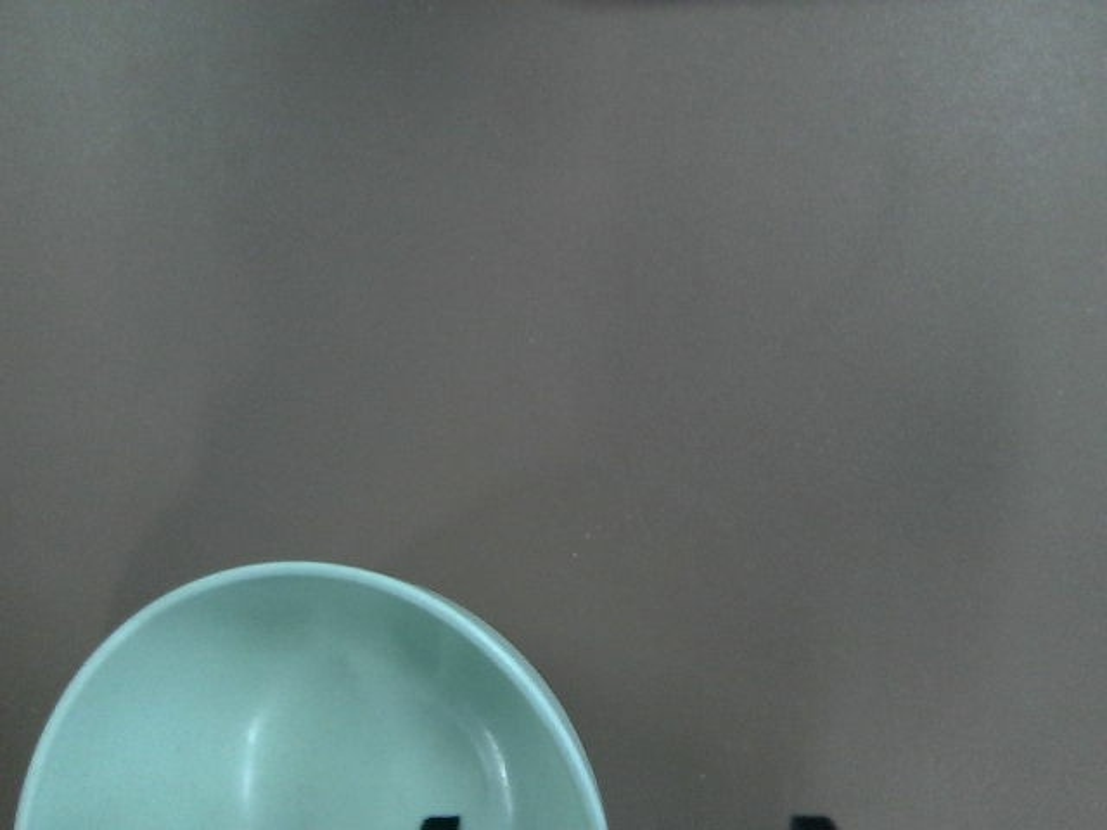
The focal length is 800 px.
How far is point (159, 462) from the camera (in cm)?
23.8
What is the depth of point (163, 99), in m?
0.250
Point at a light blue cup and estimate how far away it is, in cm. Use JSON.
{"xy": [282, 695], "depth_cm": 22.0}
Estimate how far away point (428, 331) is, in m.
0.226
